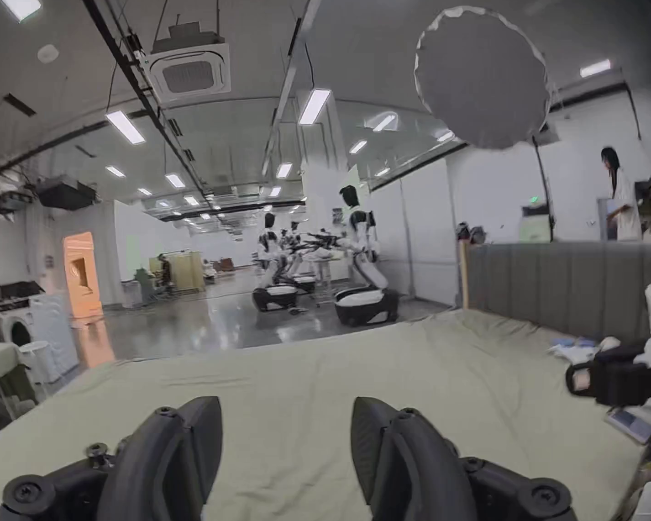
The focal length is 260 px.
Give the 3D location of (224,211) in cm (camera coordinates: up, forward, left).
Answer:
(168.7, 810.3, 329.3)

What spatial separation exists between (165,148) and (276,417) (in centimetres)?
834.1

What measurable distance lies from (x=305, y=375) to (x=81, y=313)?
314.28 inches

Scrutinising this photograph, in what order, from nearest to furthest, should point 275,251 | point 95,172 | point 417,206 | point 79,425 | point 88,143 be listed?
point 79,425
point 417,206
point 275,251
point 88,143
point 95,172

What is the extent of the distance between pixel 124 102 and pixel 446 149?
31.061ft

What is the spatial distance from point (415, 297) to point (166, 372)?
351.3 cm

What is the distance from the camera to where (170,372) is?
776 millimetres

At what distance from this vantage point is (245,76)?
4932 mm

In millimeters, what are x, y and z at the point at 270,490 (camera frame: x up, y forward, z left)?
(-370, 301, 75)

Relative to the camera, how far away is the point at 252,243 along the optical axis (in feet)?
26.85

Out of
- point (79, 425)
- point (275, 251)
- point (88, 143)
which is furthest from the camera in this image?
point (88, 143)

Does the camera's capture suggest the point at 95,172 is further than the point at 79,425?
Yes

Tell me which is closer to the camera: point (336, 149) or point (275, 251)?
point (275, 251)

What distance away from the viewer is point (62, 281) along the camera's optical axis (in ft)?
15.20

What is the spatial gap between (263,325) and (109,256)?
5510mm

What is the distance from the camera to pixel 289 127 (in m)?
6.96

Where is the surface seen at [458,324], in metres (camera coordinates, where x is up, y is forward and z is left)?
(-0.277, 1.079, -0.620)

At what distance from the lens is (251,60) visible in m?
4.33

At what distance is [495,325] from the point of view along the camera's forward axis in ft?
3.22

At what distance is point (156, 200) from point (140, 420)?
9.12 meters

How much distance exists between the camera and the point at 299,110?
21.188 ft

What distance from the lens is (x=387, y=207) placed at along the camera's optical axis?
4.19 m

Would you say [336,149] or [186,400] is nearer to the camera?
[186,400]
